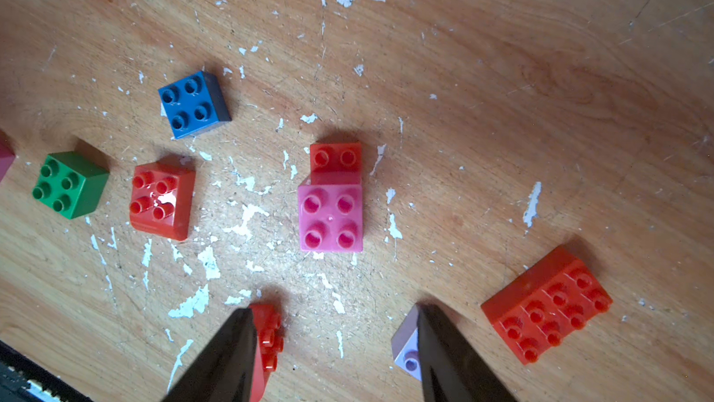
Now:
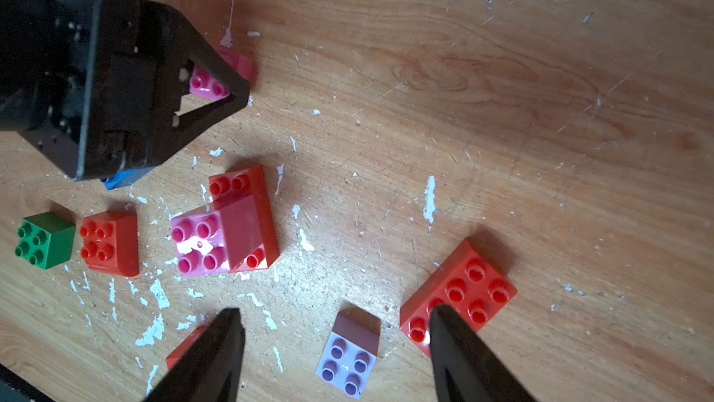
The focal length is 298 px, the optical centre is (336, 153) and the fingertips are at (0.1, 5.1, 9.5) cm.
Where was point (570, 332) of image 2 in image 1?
[634, 341]
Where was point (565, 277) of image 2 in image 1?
[640, 292]
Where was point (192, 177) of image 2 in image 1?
[275, 141]
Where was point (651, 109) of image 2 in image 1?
out of view
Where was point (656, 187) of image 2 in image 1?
out of view
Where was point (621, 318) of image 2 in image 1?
[679, 333]
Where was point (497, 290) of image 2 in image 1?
[597, 298]
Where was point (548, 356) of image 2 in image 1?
[610, 360]
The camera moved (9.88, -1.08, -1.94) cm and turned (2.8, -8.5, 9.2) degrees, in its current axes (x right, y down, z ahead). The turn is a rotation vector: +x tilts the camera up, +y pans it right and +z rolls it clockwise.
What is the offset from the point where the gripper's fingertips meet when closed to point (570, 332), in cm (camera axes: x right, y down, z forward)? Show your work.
Same point in image 1: (634, 341)
Lens distortion: small
Without the rotation = (634, 341) rotated by (-2.8, 8.5, -9.2) degrees = (789, 336)
Shift in x = 789 − 570 = 219 px
Pixels from centre = 789 − 336 = 453 px
Depth = (focal length × move right − pixels from centre × move ahead) / shift = (298 × 9.88 − 453 × (-1.94)) / 219 = (2944.24 − (-878.82)) / 219 = 3823.06 / 219 = 17.5 cm
Right of the camera ≈ 13.8 cm
Down from the camera ≈ 9.9 cm
From the fingertips = (right, down, depth) − fingertips = (13.8, 9.9, 17.5) − (0.1, 5.1, 9.5) = (13.7, 4.8, 8.0) cm
If I closed now, would that point be between the fingertips? no
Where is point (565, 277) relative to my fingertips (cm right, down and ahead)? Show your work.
Same point in image 1: (640, 292)
Lens distortion: small
Without the rotation = (640, 292) rotated by (-2.8, 8.5, -9.2) degrees = (783, 274)
Shift in x = 783 − 565 = 218 px
Pixels from centre = 783 − 336 = 447 px
Depth = (focal length × move right − pixels from centre × move ahead) / shift = (298 × 9.88 − 447 × (-1.94)) / 218 = (2944.24 − (-867.18)) / 218 = 3811.42 / 218 = 17.5 cm
Right of the camera ≈ 13.5 cm
Down from the camera ≈ 6.8 cm
From the fingertips = (right, down, depth) − fingertips = (13.5, 6.8, 17.5) − (0.1, 5.1, 9.5) = (13.4, 1.7, 8.0) cm
If I closed now, would that point be between the fingertips? no
